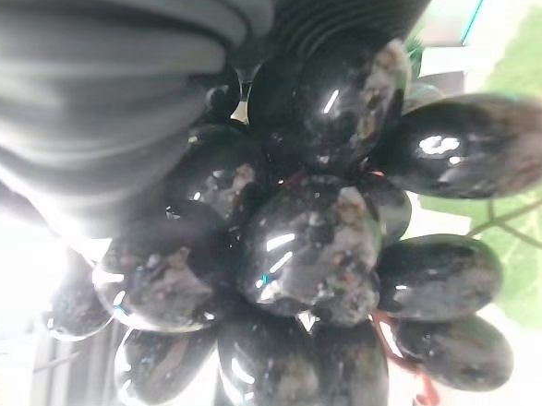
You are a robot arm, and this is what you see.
### I want to know how far point [211, 75] is from the camera. Tell me briefly.
Roughly 0.083 meters from the viewpoint.

### For this image, determine the depth of point [360, 135]. Tell me briefly.
Maybe 0.072 meters.

### What is the distance between the camera and point [343, 315]? Tell me briefly.
Somewhere near 0.075 meters.

### In this picture, how far from the camera is point [448, 376]? Tell me briefly.
Estimated at 0.087 meters.

### Report the depth value at point [459, 343]. Tell me briefly.
I'd estimate 0.086 meters.

### How far into the scene is point [368, 13], counting from the camera? Tell me briefly.
Looks like 0.075 meters.

### How much distance separates the camera from point [411, 27]? Tell me briefly.
Maybe 0.081 meters.

